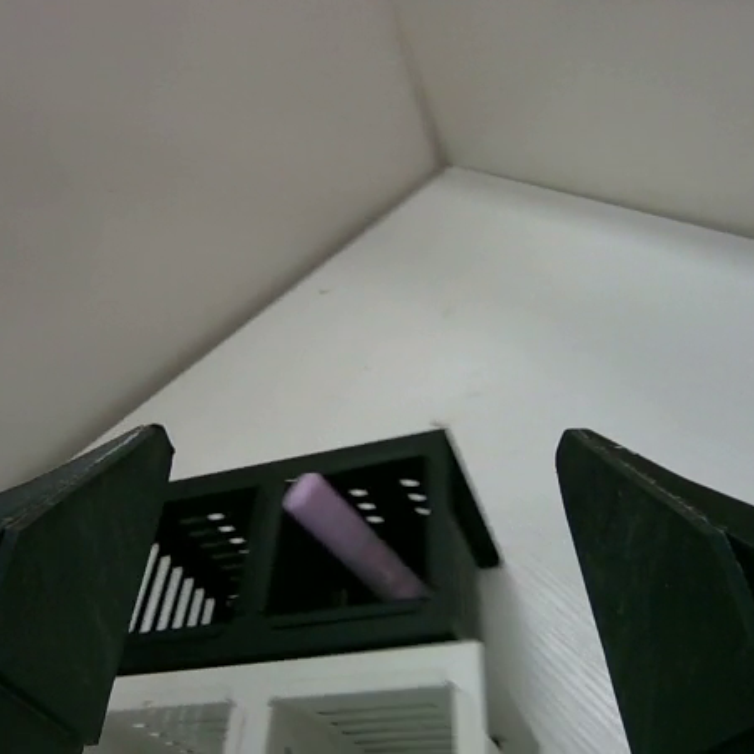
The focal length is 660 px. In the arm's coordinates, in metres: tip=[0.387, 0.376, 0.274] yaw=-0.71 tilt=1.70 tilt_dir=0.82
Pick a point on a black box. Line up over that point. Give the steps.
Black box: at (270, 596)
Going straight down, the gripper lands: below the image
Gap right in the image ≈ -0.097 m
Gap up in the image ≈ 0.051 m
Image right, in the arm's axes = (cos(yaw), sin(yaw)) = (cos(-0.71), sin(-0.71)) = (0.758, -0.652)
Image up, in the arm's axes = (-sin(yaw), cos(yaw)) = (0.652, 0.758)
Move = gap right × image right + gap up × image up = -0.097 × (0.758, -0.652) + 0.051 × (0.652, 0.758) = (-0.040, 0.102) m
New position = tip + move = (0.387, 0.376) + (-0.040, 0.102) = (0.347, 0.478) m
Length of the move = √((-0.040)² + 0.102²) = 0.110 m
Lined up to begin with (within 0.02 m)? 0.110 ≥ 0.02, so no
